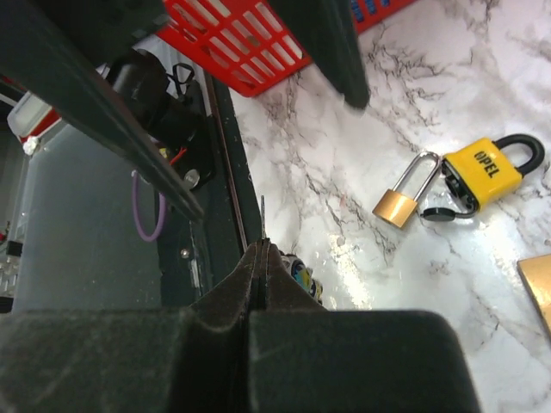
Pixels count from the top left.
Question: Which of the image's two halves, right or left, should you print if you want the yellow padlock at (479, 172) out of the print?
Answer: Left.

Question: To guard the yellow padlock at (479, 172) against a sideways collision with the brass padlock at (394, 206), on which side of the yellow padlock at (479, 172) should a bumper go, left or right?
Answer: Left.

